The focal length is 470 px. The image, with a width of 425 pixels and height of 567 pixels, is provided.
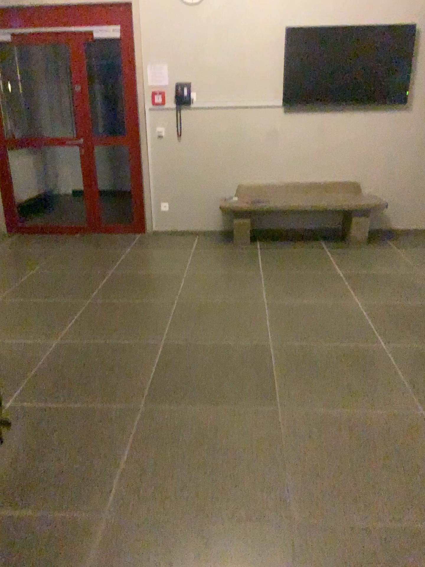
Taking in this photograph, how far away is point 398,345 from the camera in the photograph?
2.87 m

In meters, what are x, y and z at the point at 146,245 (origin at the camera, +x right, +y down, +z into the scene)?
(-0.69, -0.33, 4.92)

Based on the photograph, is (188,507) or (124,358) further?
(124,358)

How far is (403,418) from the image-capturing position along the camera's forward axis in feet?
7.28

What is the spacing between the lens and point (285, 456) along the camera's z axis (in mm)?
1991

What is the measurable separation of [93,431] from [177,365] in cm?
68

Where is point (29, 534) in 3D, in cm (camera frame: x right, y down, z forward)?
(-65, 91, 166)

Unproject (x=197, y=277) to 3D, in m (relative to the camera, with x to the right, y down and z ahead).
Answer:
(-0.13, 0.00, 4.05)

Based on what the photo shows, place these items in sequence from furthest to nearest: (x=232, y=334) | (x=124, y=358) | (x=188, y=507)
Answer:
1. (x=232, y=334)
2. (x=124, y=358)
3. (x=188, y=507)

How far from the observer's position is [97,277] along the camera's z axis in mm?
4098

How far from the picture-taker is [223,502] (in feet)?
5.79

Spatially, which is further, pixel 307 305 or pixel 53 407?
pixel 307 305

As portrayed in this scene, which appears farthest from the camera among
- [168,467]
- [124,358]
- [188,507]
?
[124,358]

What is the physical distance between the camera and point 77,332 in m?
3.12

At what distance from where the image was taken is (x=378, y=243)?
4863mm

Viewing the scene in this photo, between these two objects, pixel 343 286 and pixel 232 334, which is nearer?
pixel 232 334

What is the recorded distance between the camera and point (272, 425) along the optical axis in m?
2.18

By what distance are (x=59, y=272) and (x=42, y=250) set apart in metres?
0.75

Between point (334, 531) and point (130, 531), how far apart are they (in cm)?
71

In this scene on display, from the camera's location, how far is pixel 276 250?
470cm

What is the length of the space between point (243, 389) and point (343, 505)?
827mm

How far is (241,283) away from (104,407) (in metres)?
1.84

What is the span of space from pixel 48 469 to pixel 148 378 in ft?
2.49
